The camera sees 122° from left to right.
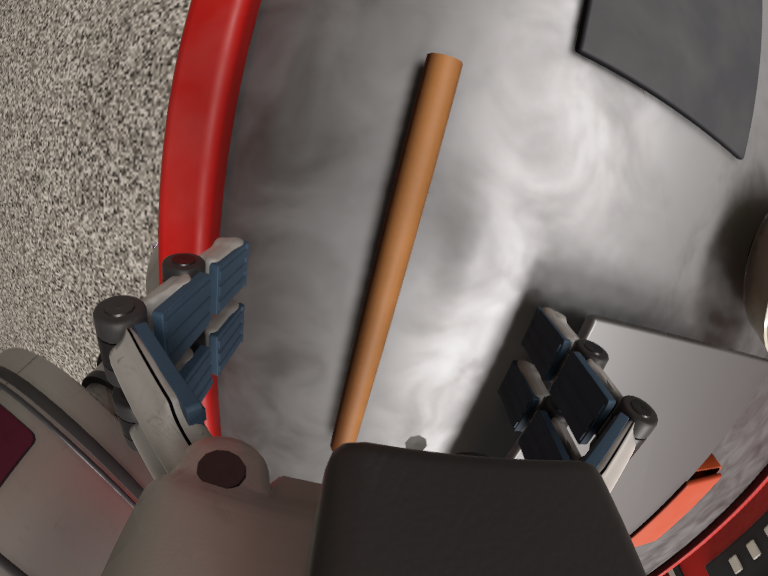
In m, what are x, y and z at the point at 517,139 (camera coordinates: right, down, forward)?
(0.071, -0.079, 0.172)

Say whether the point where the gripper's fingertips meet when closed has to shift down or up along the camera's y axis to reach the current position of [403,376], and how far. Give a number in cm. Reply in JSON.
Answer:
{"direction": "down", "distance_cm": 4.3}

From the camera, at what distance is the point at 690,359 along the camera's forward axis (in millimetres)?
174

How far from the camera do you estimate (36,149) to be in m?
0.918

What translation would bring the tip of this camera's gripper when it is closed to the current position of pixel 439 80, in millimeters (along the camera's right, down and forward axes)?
(25, -111, -3)

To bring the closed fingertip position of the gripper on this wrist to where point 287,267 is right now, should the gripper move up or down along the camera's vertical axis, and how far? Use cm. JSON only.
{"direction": "up", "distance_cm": 2.7}

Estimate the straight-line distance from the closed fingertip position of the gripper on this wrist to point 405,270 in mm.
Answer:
51

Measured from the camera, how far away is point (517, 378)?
0.479ft

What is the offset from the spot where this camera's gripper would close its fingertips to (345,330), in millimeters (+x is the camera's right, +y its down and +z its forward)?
(-25, 11, 71)

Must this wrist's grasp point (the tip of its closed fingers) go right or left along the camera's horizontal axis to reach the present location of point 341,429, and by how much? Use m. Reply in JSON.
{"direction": "left", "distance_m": 0.030}

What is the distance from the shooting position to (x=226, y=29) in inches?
5.04

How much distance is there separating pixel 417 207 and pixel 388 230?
0.061 feet

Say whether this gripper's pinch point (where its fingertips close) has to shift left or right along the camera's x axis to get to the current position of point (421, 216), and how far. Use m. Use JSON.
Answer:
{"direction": "right", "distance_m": 0.019}

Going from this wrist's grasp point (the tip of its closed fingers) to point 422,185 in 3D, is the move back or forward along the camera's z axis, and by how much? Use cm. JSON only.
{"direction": "forward", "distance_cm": 1.9}

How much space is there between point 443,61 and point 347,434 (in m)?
0.231

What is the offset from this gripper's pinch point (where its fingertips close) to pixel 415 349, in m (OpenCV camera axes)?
(0.019, 0.023, 0.076)

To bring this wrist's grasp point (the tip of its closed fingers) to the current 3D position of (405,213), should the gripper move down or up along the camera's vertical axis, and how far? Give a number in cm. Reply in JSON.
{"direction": "up", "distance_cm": 5.2}

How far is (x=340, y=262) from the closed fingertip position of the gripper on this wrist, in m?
0.066

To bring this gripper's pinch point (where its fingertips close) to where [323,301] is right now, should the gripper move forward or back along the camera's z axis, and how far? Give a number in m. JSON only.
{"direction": "forward", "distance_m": 0.063}
